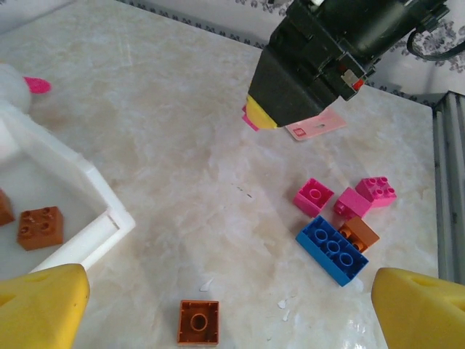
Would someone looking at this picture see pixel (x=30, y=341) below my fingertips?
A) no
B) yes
B
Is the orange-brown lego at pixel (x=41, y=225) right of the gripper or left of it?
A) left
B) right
A
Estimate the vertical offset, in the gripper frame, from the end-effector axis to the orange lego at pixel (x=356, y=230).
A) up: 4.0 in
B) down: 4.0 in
B
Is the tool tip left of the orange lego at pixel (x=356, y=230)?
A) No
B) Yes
B
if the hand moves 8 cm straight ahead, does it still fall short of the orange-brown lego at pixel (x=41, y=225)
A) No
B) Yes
B
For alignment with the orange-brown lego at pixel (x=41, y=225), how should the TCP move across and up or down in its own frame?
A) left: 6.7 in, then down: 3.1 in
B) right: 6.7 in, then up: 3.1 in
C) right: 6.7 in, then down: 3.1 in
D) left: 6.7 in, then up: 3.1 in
A
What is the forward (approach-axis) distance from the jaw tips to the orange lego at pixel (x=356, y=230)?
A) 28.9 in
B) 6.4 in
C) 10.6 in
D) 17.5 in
B
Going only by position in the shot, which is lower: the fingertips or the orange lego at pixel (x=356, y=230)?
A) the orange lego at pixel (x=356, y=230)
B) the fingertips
B
